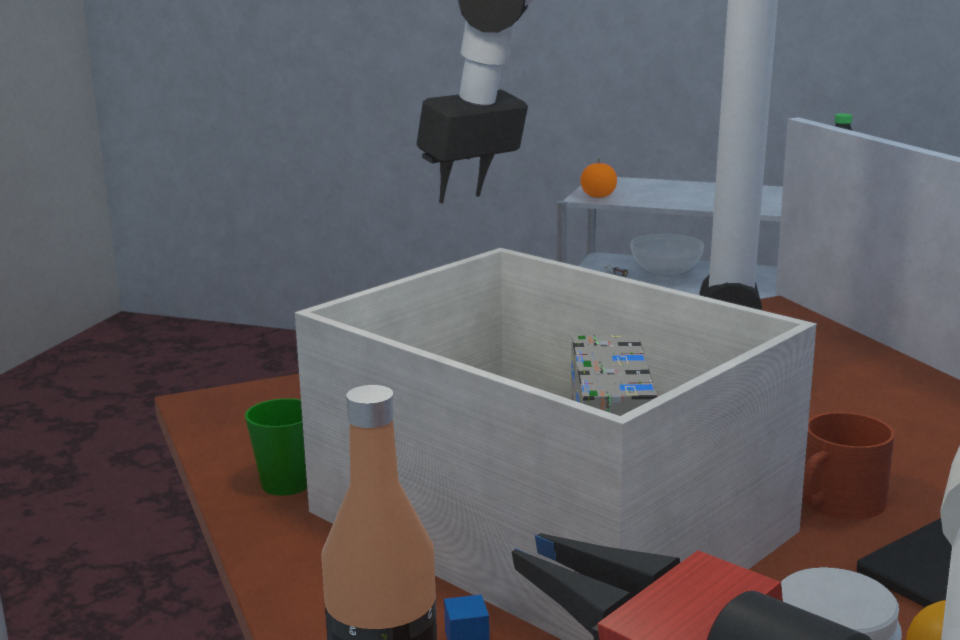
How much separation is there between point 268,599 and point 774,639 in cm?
57.9

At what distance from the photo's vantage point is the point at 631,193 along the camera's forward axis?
2349 mm

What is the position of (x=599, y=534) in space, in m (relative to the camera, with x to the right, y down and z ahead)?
(0.096, 0.173, 0.961)

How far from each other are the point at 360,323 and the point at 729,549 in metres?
0.429

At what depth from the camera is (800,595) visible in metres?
0.808

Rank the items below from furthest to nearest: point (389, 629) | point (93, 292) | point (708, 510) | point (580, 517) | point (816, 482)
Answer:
point (93, 292) > point (816, 482) > point (708, 510) > point (580, 517) > point (389, 629)

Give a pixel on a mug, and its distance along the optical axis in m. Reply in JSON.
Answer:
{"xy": [847, 469], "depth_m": 1.195}

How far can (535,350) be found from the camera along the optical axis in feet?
4.486

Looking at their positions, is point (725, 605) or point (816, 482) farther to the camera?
point (816, 482)

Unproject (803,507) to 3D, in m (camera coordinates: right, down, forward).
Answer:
(0.335, 0.194, 1.237)

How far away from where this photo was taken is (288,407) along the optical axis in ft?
4.304

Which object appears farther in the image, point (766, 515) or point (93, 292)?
point (93, 292)

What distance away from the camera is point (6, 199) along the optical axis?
3731 millimetres

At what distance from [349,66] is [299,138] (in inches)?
12.00

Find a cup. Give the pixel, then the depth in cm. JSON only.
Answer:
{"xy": [278, 445], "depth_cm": 125.2}

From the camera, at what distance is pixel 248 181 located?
13.123 feet

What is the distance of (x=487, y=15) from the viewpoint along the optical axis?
1320 mm

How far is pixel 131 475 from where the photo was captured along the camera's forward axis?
3.097 meters

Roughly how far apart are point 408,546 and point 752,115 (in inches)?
30.85
